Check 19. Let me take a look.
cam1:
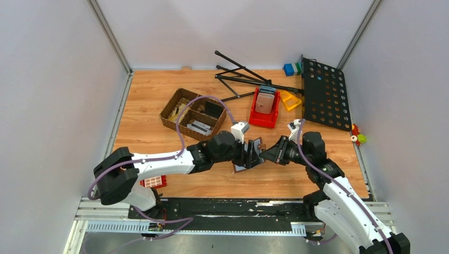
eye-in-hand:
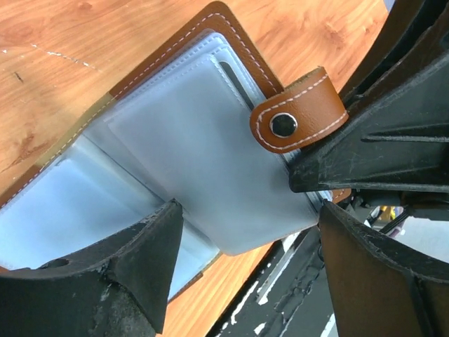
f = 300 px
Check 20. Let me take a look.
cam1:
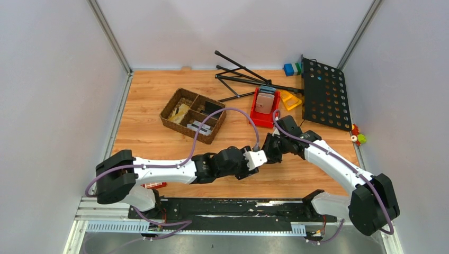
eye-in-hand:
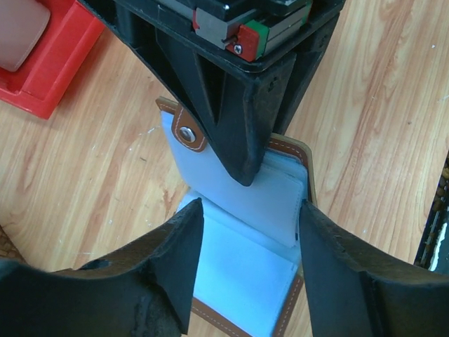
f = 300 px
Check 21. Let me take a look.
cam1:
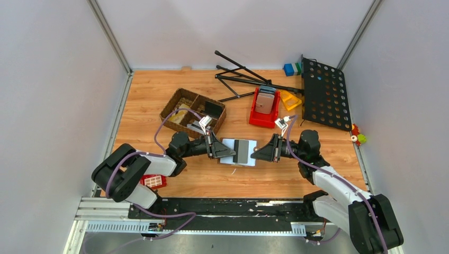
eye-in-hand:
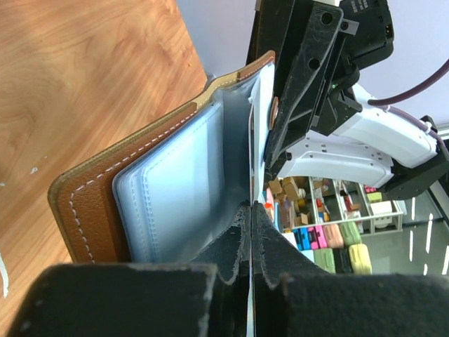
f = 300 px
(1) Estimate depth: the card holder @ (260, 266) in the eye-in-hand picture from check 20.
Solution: 0.177 m
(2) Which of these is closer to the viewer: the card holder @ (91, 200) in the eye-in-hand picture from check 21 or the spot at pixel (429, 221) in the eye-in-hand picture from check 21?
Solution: the card holder @ (91, 200) in the eye-in-hand picture from check 21
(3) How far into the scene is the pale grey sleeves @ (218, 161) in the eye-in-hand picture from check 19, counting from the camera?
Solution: 0.125 m
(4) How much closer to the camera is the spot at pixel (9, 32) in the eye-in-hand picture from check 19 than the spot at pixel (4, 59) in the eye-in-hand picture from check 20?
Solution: 0.117 m
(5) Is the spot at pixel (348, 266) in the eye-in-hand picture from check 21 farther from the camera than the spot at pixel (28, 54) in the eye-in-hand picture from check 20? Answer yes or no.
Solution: yes
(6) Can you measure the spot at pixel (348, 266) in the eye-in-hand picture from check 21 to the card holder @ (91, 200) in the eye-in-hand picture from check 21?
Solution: 4.456 m
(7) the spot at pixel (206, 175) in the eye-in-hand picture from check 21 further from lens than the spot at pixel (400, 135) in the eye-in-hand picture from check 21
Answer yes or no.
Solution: no
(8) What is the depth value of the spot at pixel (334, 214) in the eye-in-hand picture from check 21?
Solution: 4.308 m
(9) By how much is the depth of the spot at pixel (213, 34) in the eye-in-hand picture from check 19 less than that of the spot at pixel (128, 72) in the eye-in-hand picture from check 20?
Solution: 0.204 m
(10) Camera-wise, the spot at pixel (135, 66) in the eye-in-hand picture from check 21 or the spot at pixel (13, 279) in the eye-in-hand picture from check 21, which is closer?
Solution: the spot at pixel (13, 279) in the eye-in-hand picture from check 21
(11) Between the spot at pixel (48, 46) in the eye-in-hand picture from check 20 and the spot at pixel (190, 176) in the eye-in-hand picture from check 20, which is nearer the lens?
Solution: the spot at pixel (190, 176) in the eye-in-hand picture from check 20
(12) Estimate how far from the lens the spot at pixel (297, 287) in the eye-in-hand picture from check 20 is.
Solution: 0.179 m
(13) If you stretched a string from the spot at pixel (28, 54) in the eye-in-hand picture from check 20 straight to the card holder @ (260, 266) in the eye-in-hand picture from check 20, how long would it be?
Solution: 0.335 m
